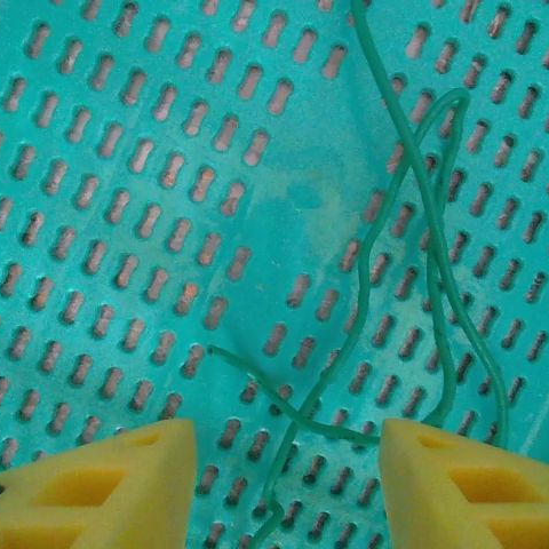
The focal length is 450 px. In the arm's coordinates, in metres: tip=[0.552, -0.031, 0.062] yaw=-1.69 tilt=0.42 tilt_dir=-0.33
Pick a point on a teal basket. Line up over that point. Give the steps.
Teal basket: at (150, 180)
Spot straight below the gripper: (277, 396)
Offset right in the image ≈ -0.033 m
Offset up in the image ≈ 0.059 m
Image right, in the arm's axes = (cos(yaw), sin(yaw)) = (cos(-1.69), sin(-1.69)) = (-0.119, -0.993)
Image up, in the arm's axes = (-sin(yaw), cos(yaw)) = (0.993, -0.119)
Move = offset right × image right + offset up × image up = -0.033 × (-0.119, -0.993) + 0.059 × (0.993, -0.119) = (0.063, 0.026) m
New position = tip + move = (0.552, -0.031) + (0.063, 0.026) = (0.615, -0.005) m
Distance to move = √(0.063² + 0.026²) = 0.068 m
Lined up already (within 0.02 m)? 0.068 ≥ 0.02, so no
